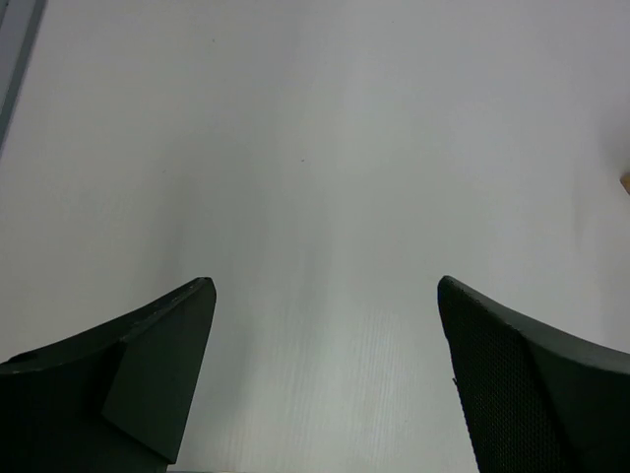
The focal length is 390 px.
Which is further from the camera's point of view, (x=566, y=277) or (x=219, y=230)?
(x=566, y=277)

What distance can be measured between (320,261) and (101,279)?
0.200 m

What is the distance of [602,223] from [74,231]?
0.593 meters

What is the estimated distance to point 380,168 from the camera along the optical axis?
1.375 ft

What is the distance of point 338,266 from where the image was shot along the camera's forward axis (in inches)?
15.33

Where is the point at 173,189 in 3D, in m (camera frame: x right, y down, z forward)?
(-0.139, -0.045, 0.364)

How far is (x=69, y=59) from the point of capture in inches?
14.24

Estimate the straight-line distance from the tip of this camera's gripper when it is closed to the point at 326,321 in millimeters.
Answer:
237

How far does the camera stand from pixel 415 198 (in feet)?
1.388

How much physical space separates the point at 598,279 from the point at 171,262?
0.491 m

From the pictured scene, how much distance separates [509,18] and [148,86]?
456 mm

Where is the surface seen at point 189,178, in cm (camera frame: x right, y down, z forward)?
(-12.6, -5.6, 36.9)

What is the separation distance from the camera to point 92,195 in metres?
0.347

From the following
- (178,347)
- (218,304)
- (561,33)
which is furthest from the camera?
(561,33)

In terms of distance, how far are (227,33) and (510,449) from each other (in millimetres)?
436

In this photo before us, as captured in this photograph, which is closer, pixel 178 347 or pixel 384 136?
pixel 178 347

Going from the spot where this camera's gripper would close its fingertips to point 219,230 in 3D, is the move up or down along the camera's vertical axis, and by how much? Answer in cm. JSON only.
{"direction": "up", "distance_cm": 2.6}

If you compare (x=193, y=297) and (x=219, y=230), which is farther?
(x=219, y=230)

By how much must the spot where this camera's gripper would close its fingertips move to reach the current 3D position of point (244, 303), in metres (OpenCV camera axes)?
(-0.072, 0.043, 0.213)

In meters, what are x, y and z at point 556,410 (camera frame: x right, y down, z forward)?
(0.044, 0.032, 0.071)

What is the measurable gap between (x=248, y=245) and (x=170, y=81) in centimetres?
18.2

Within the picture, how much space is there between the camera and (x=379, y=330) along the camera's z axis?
389 mm

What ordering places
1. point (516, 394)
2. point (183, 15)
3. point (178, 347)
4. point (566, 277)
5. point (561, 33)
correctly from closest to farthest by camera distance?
1. point (516, 394)
2. point (178, 347)
3. point (183, 15)
4. point (566, 277)
5. point (561, 33)

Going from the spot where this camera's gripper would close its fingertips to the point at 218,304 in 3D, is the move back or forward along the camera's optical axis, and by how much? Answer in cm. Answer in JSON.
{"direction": "forward", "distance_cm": 20.7}

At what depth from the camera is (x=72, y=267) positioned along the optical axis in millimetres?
334

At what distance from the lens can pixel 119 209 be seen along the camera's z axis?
35.0 cm

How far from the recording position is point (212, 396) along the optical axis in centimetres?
34.3
